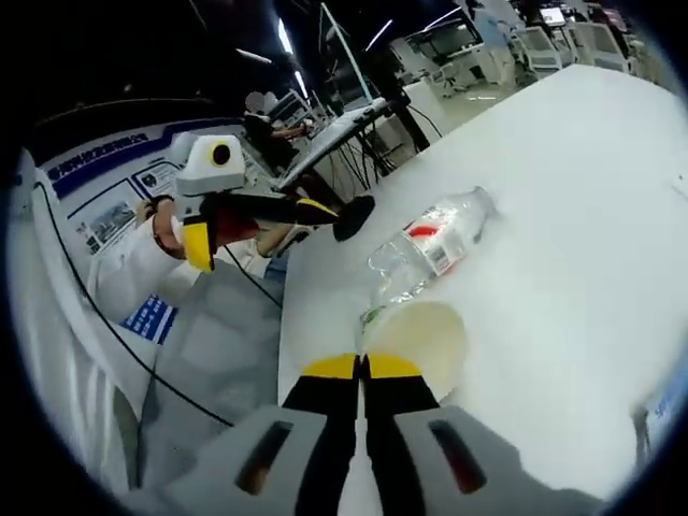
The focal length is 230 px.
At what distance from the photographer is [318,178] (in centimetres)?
184.9

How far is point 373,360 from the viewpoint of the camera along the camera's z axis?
0.099 metres

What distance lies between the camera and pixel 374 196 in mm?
449

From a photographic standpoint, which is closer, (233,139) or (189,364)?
(233,139)

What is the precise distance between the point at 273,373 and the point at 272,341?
6.1 cm

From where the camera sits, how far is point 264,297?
40.4cm

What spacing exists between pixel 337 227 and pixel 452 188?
217 mm

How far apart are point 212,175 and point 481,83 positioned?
4.895 m

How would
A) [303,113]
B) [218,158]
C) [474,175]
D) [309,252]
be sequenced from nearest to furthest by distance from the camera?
[218,158]
[474,175]
[309,252]
[303,113]

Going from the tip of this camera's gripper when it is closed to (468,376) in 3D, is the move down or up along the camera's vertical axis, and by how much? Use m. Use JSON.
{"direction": "down", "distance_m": 0.044}

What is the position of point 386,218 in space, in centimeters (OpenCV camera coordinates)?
(4.9, -5.2, 36.7)

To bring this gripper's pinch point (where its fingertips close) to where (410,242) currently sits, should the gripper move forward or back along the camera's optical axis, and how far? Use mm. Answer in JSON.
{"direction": "forward", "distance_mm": 81}

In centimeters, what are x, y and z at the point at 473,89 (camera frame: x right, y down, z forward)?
(212.0, -290.9, 291.3)

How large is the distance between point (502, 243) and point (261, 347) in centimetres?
36.6

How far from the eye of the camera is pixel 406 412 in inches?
2.32

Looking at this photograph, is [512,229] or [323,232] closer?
[512,229]

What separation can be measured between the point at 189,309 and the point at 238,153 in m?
0.266

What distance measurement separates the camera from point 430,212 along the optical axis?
0.215 m

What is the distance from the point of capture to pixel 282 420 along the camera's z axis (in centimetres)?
5.0

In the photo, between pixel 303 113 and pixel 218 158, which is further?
pixel 303 113

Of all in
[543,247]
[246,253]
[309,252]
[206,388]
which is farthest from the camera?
[246,253]

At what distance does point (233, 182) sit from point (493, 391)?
1.042 feet

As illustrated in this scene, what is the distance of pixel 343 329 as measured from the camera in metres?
0.261

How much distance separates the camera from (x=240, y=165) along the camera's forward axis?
0.219 metres

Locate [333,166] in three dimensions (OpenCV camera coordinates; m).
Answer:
(-0.186, -0.697, 1.776)

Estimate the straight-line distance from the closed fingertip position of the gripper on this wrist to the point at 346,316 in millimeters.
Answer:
150

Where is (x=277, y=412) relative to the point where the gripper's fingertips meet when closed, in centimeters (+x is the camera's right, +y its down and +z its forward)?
(-3.5, -0.5, -7.4)
